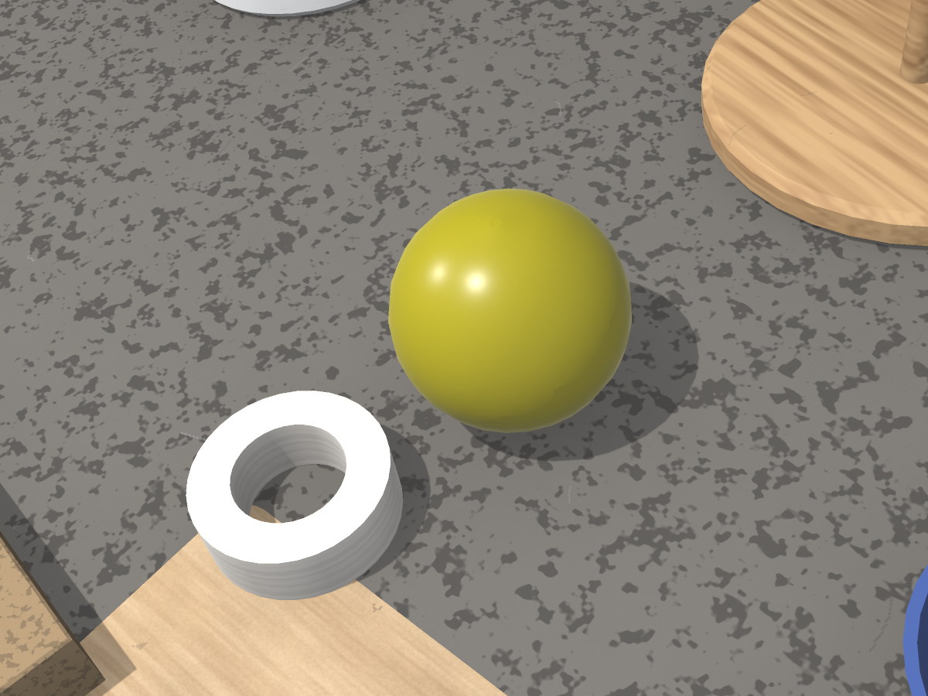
the ball at column 510, row 310 distance from viewpoint: 0.293 m
the ball at column 510, row 310–the spot at column 527, row 20 distance: 0.218 m
the spot at column 355, row 510 z distance from camera: 0.308 m
camera depth of the spot at column 746, row 399: 0.338 m
range to the spot at column 336, row 497: 0.311 m
